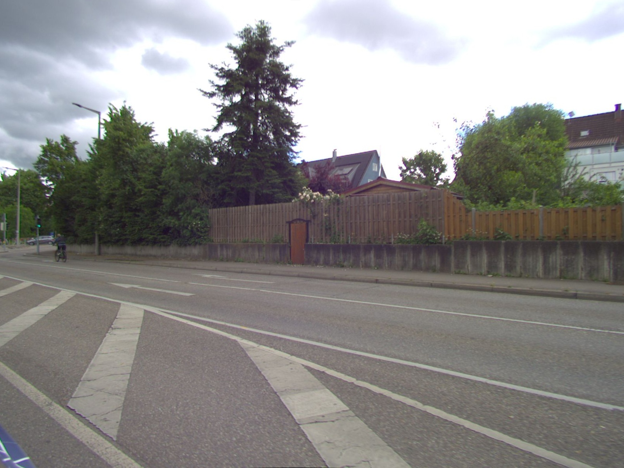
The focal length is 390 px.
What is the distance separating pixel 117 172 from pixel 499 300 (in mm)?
25611

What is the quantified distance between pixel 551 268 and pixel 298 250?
31.5ft

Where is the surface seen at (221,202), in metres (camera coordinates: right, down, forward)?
(-5.22, -1.74, 22.18)

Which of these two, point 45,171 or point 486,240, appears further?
point 45,171

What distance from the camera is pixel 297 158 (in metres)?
22.9

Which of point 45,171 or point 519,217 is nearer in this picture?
point 519,217

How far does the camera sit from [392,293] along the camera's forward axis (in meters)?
9.71

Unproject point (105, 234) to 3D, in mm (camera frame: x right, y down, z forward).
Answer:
(-15153, 10, 27978)

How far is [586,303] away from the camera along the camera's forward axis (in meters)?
8.18

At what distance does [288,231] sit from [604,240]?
11.5m

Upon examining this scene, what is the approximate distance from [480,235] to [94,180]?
86.0 ft

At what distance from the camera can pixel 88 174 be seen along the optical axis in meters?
27.2

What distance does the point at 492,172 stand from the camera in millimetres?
17889

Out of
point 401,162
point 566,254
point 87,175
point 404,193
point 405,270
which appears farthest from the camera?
point 87,175

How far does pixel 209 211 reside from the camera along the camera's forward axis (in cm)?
2166

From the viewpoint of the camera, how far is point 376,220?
49.1 ft

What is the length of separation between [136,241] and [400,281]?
2046 centimetres

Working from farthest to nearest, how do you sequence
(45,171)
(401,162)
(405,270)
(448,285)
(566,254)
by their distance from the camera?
(45,171)
(401,162)
(405,270)
(566,254)
(448,285)

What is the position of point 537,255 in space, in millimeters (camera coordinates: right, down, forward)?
(6519, 595, 11500)

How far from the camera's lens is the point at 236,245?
784 inches

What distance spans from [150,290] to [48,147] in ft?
104

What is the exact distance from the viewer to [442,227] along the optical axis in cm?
1346

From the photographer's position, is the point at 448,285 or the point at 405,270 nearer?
the point at 448,285
